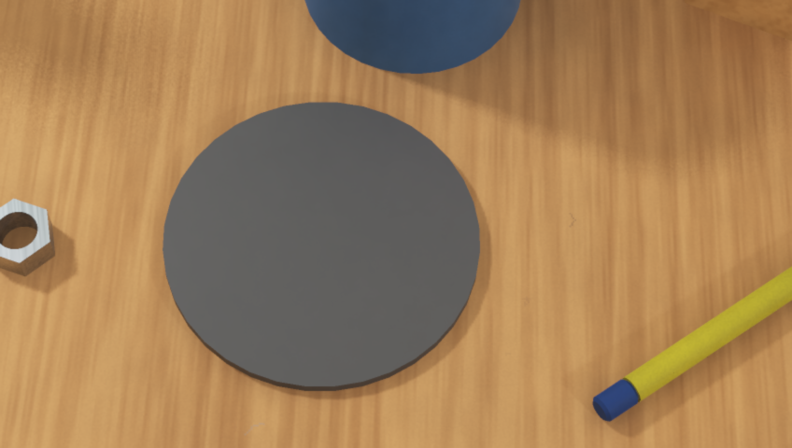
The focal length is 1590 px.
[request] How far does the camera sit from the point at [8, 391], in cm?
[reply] The depth is 47.2cm.
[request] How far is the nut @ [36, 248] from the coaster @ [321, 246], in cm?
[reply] It's about 8.6cm.
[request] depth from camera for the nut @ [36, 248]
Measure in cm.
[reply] Estimated at 48.2cm.
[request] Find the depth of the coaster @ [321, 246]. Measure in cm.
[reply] It's roughly 49.1cm from the lens.
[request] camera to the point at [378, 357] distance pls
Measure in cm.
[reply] Estimated at 47.5cm.
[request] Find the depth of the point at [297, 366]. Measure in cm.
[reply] It's 47.3cm away.
